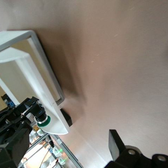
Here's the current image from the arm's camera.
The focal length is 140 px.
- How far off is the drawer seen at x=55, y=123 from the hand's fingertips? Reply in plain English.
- My estimate: 27.7cm.
